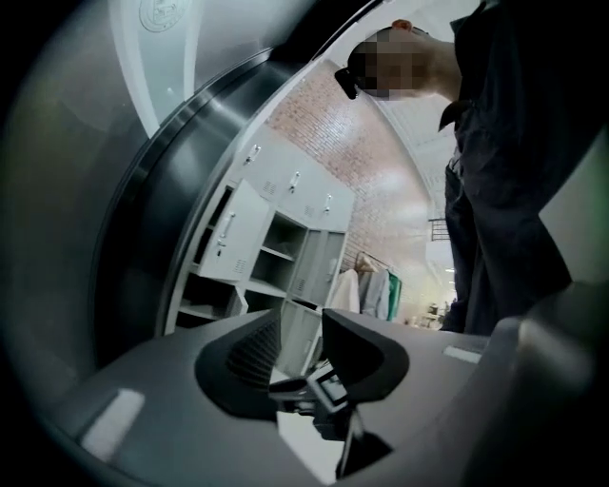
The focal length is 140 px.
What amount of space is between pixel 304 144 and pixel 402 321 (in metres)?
4.543

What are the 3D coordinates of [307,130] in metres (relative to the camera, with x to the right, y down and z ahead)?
(0.033, -1.308, 1.445)

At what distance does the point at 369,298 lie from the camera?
144.6cm

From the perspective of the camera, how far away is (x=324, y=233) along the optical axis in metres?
0.846

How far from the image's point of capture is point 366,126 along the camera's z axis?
2208mm

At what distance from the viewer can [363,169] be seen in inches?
79.54

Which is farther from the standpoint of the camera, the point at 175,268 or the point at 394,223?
the point at 394,223

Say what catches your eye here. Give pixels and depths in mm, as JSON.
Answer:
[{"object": "shut door", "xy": [229, 237], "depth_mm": 552}]

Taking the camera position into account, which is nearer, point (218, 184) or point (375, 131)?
point (218, 184)

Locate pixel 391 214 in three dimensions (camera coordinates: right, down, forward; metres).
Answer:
(1.650, -0.518, 2.477)

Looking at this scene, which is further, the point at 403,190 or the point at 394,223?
the point at 403,190

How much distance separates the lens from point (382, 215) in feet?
7.431

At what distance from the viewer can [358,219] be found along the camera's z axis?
1888 millimetres

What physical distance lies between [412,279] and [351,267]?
277.4 cm

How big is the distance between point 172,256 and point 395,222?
3.163 m

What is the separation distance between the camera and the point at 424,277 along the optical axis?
13.464ft

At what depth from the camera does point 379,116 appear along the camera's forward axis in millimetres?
2637

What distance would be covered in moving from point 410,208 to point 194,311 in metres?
4.324
